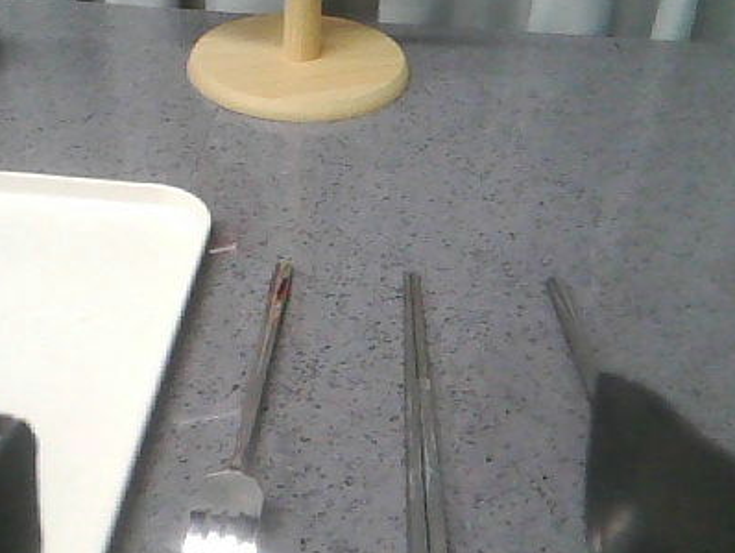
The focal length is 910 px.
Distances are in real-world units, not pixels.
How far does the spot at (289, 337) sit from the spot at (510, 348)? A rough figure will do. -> About 96 millimeters
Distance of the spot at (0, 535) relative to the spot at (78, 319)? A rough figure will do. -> About 304 millimeters
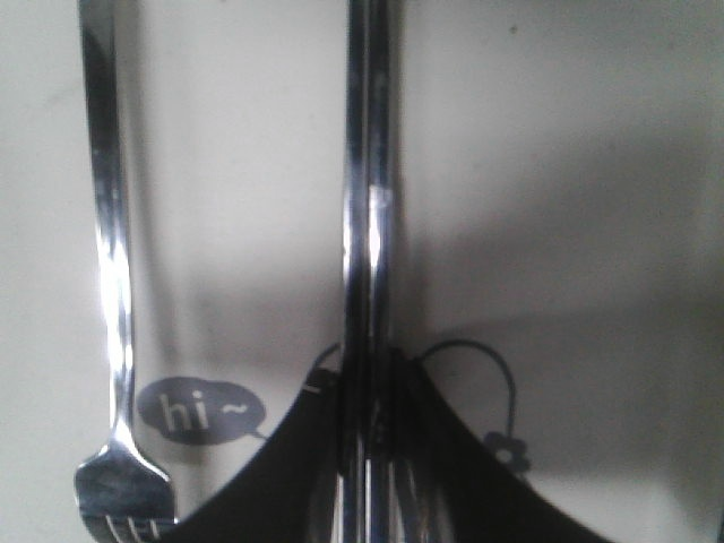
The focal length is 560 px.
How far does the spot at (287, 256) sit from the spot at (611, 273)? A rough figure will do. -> About 67 millimeters
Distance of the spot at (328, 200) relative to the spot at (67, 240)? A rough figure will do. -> About 61 millimeters
